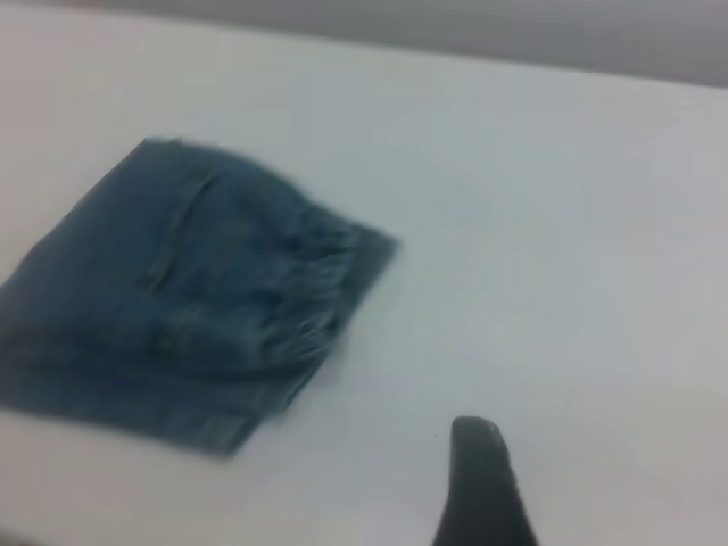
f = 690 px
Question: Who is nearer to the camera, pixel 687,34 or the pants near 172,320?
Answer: pants near 172,320

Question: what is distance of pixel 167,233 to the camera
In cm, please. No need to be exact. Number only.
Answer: 57

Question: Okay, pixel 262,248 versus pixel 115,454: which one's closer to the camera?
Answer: pixel 115,454

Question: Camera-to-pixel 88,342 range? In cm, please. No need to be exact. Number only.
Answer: 51

